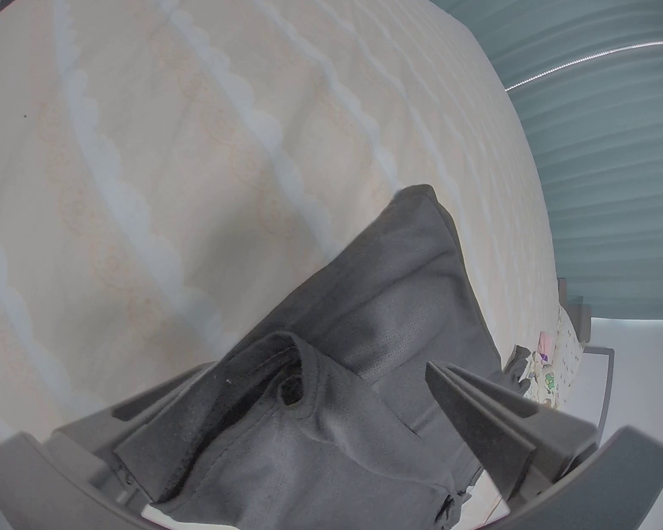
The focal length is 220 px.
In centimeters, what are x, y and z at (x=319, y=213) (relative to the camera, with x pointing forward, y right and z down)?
(12.3, -0.7, -3.0)

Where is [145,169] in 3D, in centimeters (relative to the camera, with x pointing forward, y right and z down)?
(7.4, -8.4, -4.3)

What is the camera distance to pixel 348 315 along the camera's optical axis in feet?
0.41

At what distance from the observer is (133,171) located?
71 millimetres

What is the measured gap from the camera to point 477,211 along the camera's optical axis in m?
0.24

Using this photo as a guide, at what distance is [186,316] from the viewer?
3.35 inches

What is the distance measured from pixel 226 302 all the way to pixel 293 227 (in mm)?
51

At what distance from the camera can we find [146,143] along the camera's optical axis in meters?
0.07

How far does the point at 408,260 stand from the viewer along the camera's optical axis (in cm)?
13.9

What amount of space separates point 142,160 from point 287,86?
96mm

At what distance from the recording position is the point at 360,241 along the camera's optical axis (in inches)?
5.26

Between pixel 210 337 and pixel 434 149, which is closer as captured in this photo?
pixel 210 337

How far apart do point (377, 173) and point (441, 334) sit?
0.465 feet

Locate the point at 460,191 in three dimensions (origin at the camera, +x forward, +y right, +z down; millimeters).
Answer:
(216, 145, -82)

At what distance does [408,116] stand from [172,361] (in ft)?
0.83

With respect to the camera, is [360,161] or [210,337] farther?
[360,161]

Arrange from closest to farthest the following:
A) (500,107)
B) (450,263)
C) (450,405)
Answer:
1. (450,405)
2. (450,263)
3. (500,107)

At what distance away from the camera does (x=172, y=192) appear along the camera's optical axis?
8.2cm

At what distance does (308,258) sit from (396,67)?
23.1 centimetres

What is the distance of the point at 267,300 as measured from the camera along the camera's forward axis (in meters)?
0.11

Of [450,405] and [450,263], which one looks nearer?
[450,405]

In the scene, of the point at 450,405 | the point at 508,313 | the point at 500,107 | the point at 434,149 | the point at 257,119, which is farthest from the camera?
the point at 500,107

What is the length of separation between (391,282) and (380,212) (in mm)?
49
